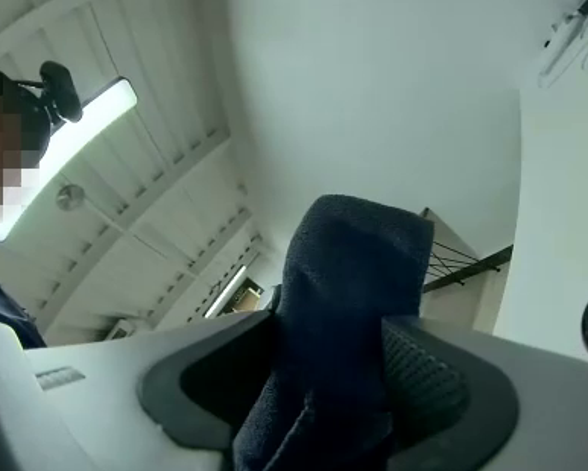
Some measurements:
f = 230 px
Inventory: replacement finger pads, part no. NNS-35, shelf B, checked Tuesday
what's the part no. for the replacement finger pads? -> The part number is NNS-35.
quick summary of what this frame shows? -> A view up toward a white ribbed ceiling with lights, with a dark blue cloth held between black gripper fingers and part of a person at the left edge.
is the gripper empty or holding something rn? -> It's holding a piece of dark blue fabric.
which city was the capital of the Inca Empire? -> Cusco was the capital of the Inca Empire.
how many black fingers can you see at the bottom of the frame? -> Two fingers.
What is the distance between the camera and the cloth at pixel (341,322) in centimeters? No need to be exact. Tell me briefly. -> Around 10cm.
